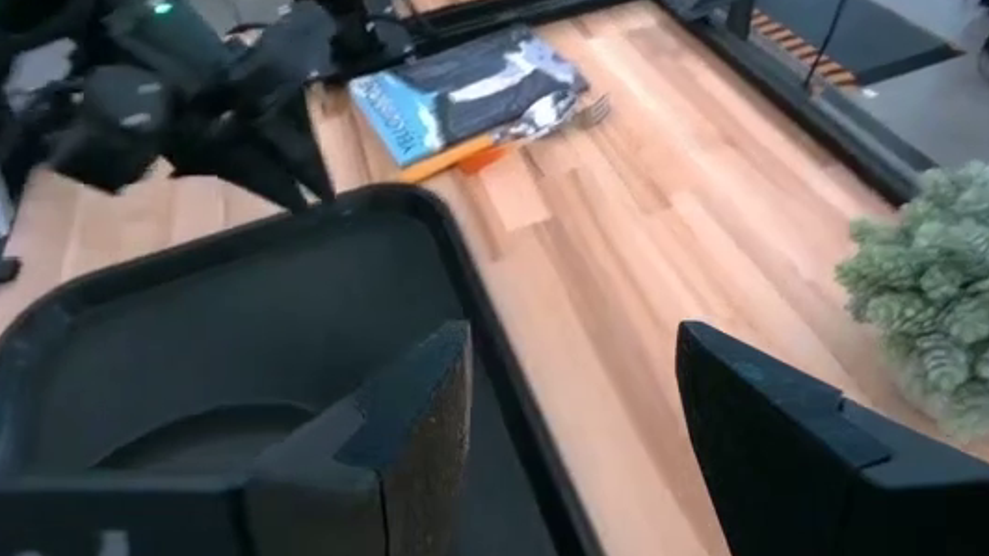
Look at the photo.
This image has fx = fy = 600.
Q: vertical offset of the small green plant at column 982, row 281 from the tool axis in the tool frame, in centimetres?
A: down: 7.2
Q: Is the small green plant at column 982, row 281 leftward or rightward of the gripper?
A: right
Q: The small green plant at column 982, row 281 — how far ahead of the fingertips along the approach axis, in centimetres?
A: 18.5
